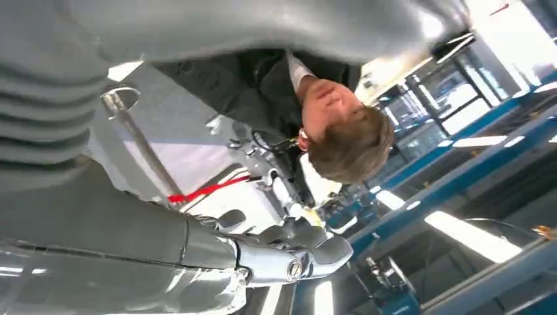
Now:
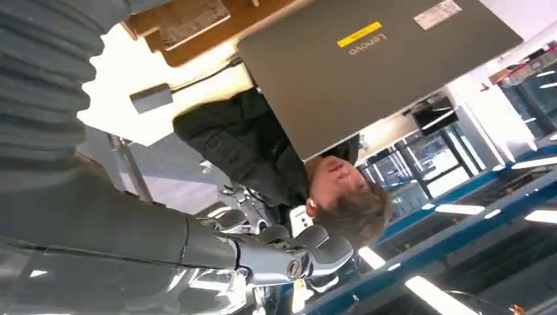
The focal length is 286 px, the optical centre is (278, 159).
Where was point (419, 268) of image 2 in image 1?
[439, 204]
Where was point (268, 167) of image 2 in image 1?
[254, 93]
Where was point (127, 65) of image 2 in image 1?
out of view
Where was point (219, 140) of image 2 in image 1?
[193, 63]
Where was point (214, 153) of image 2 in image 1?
[191, 79]
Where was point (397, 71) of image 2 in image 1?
out of view
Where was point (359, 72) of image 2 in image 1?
out of view
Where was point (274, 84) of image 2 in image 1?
out of view
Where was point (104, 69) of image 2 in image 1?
out of view
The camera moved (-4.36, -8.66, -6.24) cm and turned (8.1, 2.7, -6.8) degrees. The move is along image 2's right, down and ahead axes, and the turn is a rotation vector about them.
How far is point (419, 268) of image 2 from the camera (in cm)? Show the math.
Same point in image 1: (439, 204)
Lens distortion: small
Without the rotation = (439, 204) rotated by (-8.1, -2.7, 6.8) degrees = (418, 263)
Parallax in y = 263 − 268 = -5 px, too small to triangulate
Depth ≈ 352.2 cm
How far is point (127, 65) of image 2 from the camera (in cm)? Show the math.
Same point in image 1: out of view, so can't triangulate
Depth ≈ 43.8 cm
